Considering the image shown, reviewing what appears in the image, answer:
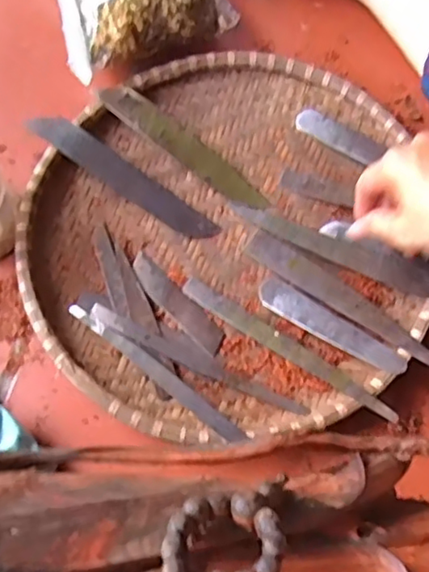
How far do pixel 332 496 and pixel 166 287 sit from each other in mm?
285

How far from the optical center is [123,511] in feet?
0.778

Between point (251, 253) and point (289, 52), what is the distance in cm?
21.6

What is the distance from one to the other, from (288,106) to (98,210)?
0.641 feet

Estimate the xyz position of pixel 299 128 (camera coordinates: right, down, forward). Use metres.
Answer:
(0.077, -0.141, 0.565)

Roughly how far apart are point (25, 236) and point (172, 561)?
358mm

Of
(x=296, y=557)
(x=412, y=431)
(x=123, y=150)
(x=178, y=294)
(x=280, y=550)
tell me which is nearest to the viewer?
(x=280, y=550)

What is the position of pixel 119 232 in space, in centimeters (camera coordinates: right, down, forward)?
(-8.0, -4.5, 53.6)

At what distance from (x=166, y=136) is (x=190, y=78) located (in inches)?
2.79

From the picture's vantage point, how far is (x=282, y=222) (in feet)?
1.689

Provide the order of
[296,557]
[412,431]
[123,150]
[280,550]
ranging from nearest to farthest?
1. [280,550]
2. [296,557]
3. [412,431]
4. [123,150]

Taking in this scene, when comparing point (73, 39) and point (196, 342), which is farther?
point (73, 39)

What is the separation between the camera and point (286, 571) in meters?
0.236

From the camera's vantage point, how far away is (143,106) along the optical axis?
55.6 cm

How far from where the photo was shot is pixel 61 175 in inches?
21.53

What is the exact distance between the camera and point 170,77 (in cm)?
57.3

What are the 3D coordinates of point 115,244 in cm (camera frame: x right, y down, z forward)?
(-8.3, -3.4, 53.1)

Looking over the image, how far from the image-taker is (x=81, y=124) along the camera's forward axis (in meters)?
0.553

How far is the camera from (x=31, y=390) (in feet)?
1.618

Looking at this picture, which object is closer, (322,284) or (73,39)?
(322,284)

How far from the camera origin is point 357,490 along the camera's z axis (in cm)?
25.8

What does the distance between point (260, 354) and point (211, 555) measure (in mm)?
259

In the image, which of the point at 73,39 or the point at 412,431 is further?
the point at 73,39
